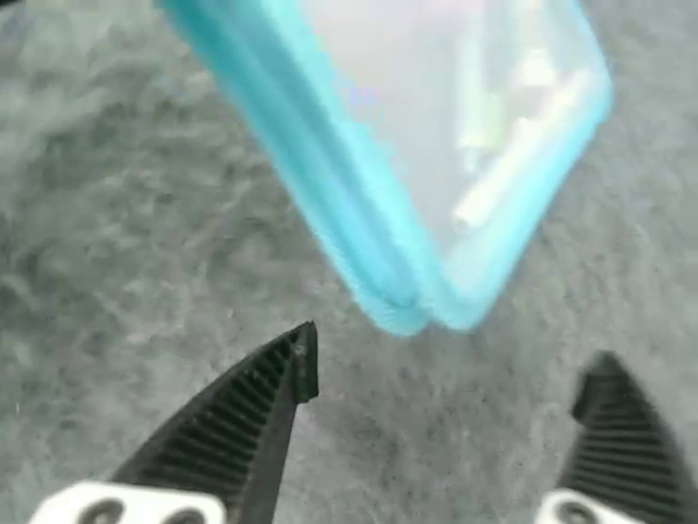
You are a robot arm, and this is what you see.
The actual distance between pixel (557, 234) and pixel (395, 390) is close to eleven centimetres.
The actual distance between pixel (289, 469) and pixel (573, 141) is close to twenty-one centimetres.
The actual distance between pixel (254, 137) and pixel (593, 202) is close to seventeen centimetres.
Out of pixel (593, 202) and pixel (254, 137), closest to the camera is pixel (254, 137).
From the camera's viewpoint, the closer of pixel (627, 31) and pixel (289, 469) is pixel (289, 469).
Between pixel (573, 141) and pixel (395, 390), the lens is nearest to pixel (395, 390).
